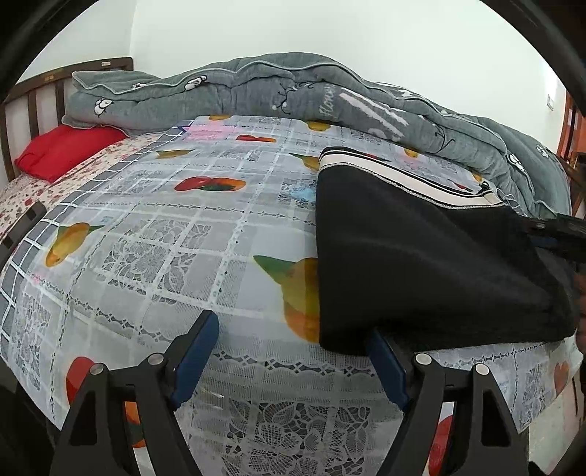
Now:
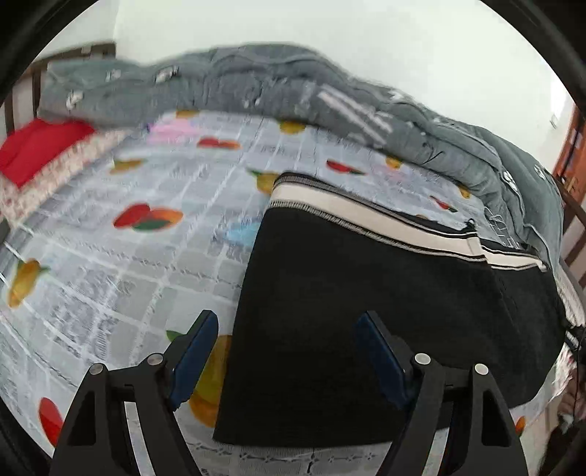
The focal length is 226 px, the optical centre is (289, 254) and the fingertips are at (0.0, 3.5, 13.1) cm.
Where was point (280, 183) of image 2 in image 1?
[325, 154]
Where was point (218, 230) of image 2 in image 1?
[282, 191]
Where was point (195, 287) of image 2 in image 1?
[275, 223]
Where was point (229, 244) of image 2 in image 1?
[296, 199]
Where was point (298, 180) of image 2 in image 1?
[340, 150]
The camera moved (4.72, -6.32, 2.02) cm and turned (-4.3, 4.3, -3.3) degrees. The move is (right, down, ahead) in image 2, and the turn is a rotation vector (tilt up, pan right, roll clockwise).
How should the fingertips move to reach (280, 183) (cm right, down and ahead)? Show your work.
Same point in image 1: (325, 154)
Lens distortion: too large to triangulate
Estimated depth ~ 22.5 cm
Right of the camera ~ -0.9 cm
Down from the camera ~ -7.3 cm
Offset = (right, down, depth) - fingertips = (-0.9, -7.3, 22.5) - (0.0, 3.5, 13.1) = (-0.9, -10.8, 9.4) cm
Between the fingers? no
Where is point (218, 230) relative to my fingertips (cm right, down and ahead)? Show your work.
Same point in image 1: (282, 191)
Lens distortion: small
With the camera's turn undone = (282, 191) rotated by (4.3, -4.3, 3.3) degrees = (269, 171)
Disparity in y = 171 - 230 = -59 px
Pixels from centre = 171 - 254 = -83 px
Depth = (focal length * move down - pixels from centre * move ahead) / disparity = (226 * (-6.32) - (-83) * 2.02) / (-59) = (-1428.32 - (-167.66)) / (-59) = -1260.66 / (-59) = 21.4 cm
Right of the camera ~ -7.0 cm
Down from the camera ~ -2.3 cm
Offset = (right, down, depth) - fingertips = (-7.0, -2.3, 21.4) - (0.0, 3.5, 13.1) = (-7.0, -5.8, 8.3) cm
Between the fingers? no
